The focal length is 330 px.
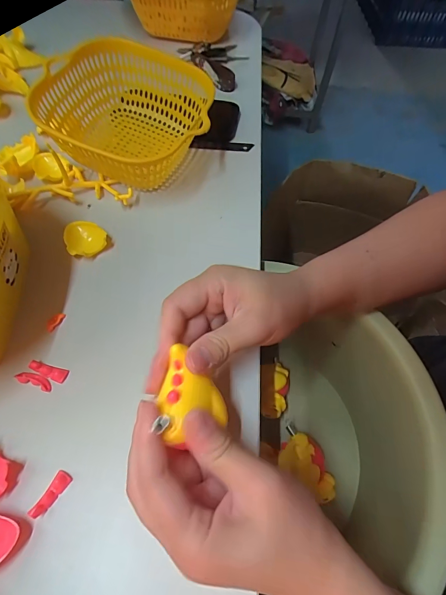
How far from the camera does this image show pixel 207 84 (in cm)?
37.4

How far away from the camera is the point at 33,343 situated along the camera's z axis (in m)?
0.287

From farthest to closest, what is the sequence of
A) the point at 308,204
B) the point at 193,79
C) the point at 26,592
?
the point at 308,204 → the point at 193,79 → the point at 26,592

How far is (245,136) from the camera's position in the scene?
43.9cm

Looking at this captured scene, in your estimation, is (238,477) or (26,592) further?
(26,592)

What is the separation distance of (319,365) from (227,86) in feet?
1.350

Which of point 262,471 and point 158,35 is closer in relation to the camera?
point 262,471

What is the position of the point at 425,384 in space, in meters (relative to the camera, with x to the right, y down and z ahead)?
(0.173, 0.075, 0.287)

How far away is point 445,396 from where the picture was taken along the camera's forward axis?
1.094 ft

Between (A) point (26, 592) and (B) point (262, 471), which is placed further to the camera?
(A) point (26, 592)

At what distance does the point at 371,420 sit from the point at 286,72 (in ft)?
5.046

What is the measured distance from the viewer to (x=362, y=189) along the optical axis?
0.945m

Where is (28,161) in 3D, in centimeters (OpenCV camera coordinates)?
(-22.7, -15.8, 39.0)

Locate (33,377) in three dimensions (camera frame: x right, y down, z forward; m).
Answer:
(-0.153, 0.065, 0.270)

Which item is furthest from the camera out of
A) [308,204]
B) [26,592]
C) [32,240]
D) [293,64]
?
[293,64]

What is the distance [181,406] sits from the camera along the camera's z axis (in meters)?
0.202

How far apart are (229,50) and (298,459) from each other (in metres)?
0.615

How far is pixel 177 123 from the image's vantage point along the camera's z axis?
0.423m

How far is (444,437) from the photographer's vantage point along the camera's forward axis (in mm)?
265

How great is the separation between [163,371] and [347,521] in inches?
11.27

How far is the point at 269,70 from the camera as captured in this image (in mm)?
1405

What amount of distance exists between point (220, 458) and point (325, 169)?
863 millimetres

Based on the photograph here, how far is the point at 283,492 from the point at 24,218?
359mm
